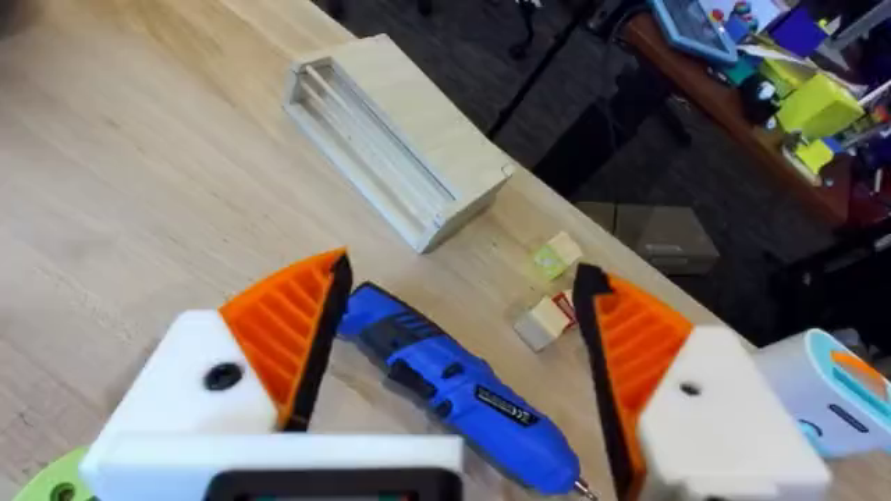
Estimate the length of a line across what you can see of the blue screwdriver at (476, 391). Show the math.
True size: about 4.9 cm
Endpoints: (449, 427), (494, 370)
Size in the image = sqrt((494 - 449)^2 + (427 - 370)^2) = 73 px
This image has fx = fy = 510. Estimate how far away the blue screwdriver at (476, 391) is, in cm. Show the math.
Depth = focal length * true size / size in the image = 510 * 4.9 / 73 = 34.2 cm
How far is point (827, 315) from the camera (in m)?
2.115
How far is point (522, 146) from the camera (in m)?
2.091
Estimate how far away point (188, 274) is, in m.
0.340
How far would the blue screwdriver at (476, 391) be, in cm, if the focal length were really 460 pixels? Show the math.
Depth = focal length * true size / size in the image = 460 * 4.9 / 73 = 30.9 cm
